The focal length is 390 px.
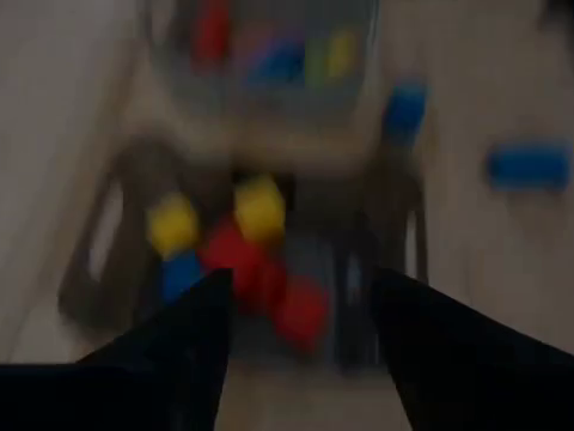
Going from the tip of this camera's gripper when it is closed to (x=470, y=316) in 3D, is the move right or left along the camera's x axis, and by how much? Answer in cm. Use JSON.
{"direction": "right", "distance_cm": 3.0}

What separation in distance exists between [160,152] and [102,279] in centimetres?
9.2

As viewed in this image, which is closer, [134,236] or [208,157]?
[134,236]

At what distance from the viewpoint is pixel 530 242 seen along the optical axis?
0.315 meters

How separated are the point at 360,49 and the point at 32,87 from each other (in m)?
0.343

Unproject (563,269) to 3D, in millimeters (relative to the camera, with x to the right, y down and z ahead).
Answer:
(212, 42, 304)

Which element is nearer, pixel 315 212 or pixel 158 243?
pixel 158 243

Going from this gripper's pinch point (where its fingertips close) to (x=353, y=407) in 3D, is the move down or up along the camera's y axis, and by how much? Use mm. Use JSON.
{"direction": "down", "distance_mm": 105}

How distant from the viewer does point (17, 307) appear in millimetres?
279

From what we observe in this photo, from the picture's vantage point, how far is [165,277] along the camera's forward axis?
0.841 ft

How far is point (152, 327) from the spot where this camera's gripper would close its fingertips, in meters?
0.051

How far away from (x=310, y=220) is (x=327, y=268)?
1.58 inches

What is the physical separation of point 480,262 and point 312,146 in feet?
0.559

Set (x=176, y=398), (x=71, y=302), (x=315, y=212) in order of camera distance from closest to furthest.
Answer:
(x=176, y=398), (x=71, y=302), (x=315, y=212)

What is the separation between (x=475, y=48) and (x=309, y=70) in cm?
19.9

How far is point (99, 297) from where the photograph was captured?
23.9 centimetres

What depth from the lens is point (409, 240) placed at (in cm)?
31.4

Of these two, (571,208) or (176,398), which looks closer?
(176,398)

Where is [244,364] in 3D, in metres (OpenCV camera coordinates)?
(-0.029, 0.102, 0.263)

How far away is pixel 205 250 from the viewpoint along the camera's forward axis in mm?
242

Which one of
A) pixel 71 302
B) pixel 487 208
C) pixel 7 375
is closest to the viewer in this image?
pixel 7 375

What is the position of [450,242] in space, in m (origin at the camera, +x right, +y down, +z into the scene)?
(0.130, 0.022, 0.314)

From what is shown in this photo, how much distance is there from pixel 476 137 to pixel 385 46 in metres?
0.149

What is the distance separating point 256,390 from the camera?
0.836 ft

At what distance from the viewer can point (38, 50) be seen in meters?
0.427

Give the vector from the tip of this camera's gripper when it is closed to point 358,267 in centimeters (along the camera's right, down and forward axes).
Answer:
(4.9, 2.0, 19.1)

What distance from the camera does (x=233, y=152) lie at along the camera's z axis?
0.356 meters
